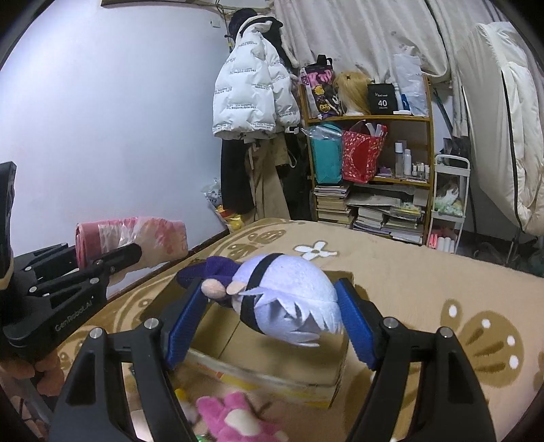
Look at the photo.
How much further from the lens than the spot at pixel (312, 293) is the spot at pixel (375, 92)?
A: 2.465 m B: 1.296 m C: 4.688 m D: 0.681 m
D
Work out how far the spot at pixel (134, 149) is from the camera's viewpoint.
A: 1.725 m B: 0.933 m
B
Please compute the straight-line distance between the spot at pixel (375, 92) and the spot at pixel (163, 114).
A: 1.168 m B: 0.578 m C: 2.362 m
A
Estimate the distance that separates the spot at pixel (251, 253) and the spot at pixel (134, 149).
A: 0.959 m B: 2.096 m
A
